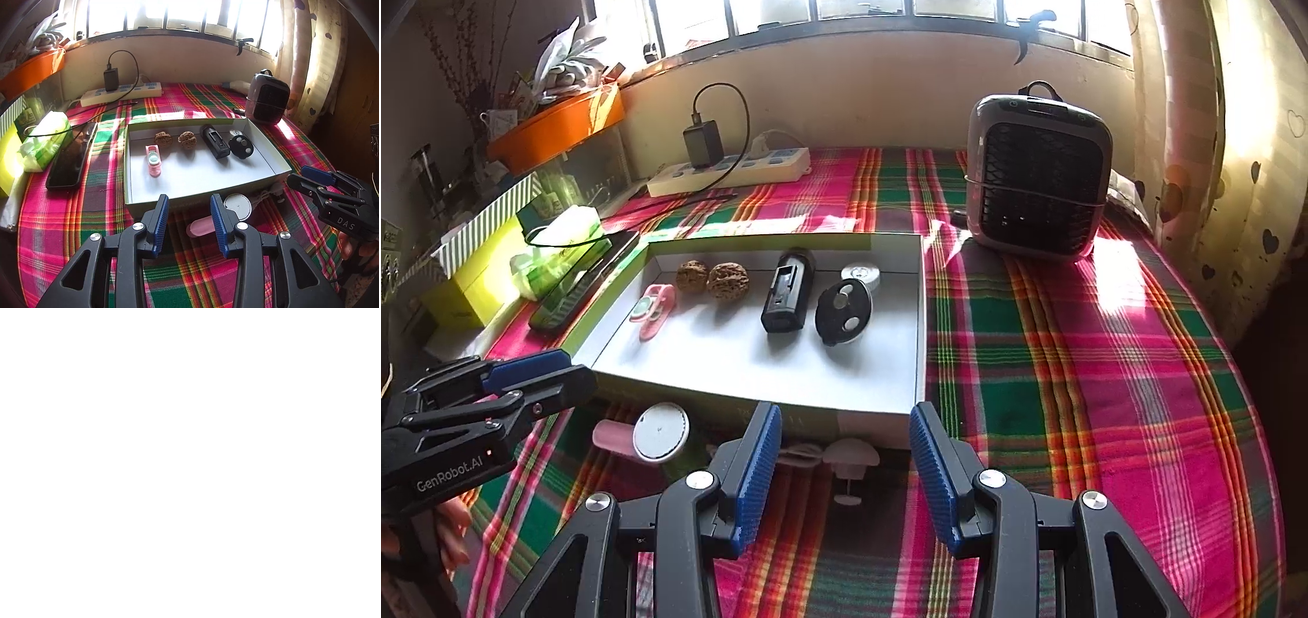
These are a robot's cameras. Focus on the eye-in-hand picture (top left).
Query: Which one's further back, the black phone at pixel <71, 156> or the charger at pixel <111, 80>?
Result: the charger
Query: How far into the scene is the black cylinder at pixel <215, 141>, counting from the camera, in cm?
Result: approx. 23.4 cm
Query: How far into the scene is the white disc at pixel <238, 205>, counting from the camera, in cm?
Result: approx. 14.8 cm
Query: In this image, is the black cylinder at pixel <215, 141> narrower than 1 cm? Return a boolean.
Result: false
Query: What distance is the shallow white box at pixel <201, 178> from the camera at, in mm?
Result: approx. 206 mm
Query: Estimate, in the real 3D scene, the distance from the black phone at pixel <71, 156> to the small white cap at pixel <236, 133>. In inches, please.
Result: approx. 11.9 in
